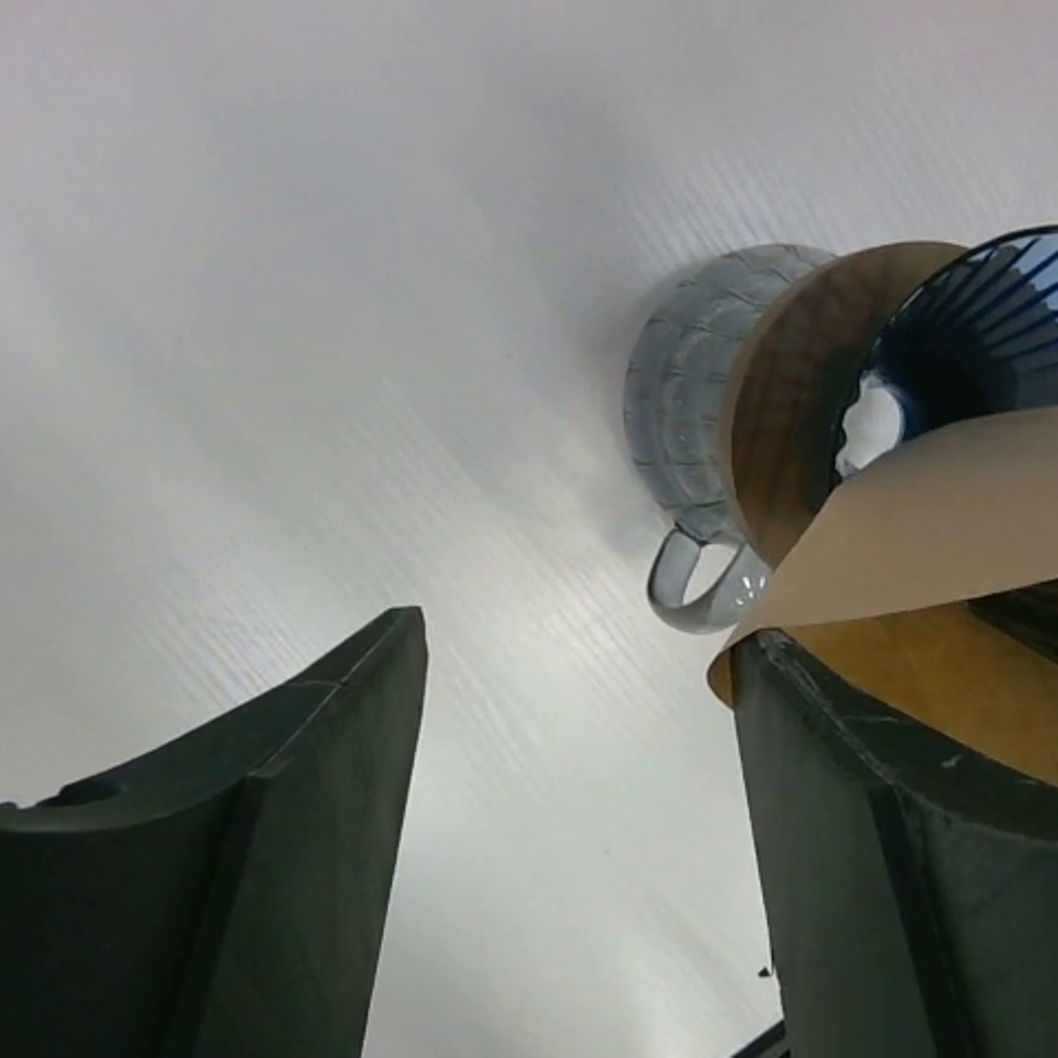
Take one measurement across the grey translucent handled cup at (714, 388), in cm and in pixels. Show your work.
True size ≈ 13.8 cm
Endpoints: (667, 623), (743, 249)
Size in the image = sqrt((743 - 667)^2 + (623 - 249)^2) = 382 px
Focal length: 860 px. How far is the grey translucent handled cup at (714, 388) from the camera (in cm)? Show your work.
Distance from the camera = focal length * true size / size in the image = 860 * 13.8 / 382 = 31.1 cm
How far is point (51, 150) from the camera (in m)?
0.272
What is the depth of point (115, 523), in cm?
29.9
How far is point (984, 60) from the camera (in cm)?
31.7
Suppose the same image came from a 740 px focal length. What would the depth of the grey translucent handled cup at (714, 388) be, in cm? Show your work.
Distance from the camera = focal length * true size / size in the image = 740 * 13.8 / 382 = 26.7 cm
